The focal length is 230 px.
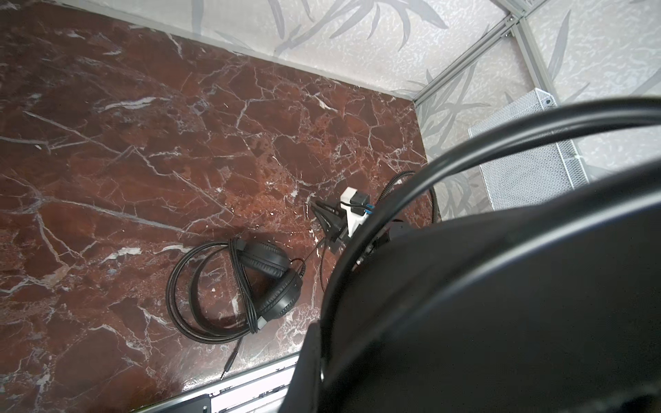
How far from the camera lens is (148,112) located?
48.1cm

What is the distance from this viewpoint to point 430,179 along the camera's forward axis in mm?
67

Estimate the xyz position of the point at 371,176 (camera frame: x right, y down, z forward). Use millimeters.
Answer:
(136, -86, 737)

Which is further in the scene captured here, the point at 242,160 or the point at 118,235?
the point at 242,160

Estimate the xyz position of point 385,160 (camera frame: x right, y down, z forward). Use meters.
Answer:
(0.189, -0.144, 0.784)

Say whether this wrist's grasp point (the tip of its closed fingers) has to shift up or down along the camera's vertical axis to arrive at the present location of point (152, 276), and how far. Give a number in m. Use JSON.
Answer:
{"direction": "down", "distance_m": 0.068}

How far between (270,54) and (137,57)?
320mm

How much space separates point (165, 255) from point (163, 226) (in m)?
0.051

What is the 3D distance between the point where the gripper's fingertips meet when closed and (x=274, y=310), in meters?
0.362

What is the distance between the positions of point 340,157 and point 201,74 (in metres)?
0.401

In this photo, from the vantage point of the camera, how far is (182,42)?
0.553 m

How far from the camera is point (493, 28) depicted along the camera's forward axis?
0.723 m

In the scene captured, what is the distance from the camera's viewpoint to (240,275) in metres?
0.423

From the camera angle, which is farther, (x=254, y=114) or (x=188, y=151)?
(x=254, y=114)

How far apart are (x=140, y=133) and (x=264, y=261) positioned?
0.352 m

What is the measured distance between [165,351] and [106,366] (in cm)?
7.6

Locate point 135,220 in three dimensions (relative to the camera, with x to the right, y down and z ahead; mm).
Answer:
(-358, 25, 427)

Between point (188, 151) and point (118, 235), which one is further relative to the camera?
point (188, 151)

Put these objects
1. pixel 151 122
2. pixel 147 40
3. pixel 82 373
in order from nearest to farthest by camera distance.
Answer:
pixel 82 373
pixel 151 122
pixel 147 40

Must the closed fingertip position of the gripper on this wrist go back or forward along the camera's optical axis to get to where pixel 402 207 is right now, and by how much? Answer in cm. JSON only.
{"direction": "back", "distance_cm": 2.4}

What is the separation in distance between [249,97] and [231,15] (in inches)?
7.19

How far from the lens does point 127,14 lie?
509 millimetres

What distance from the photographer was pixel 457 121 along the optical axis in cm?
85.9

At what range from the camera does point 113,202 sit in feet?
1.372

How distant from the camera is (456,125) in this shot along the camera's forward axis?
2.829ft

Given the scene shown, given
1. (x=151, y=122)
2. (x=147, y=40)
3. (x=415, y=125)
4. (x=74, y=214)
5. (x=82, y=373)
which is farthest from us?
(x=415, y=125)

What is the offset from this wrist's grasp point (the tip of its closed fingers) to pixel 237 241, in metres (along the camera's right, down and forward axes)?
(-0.174, 0.012, 0.348)
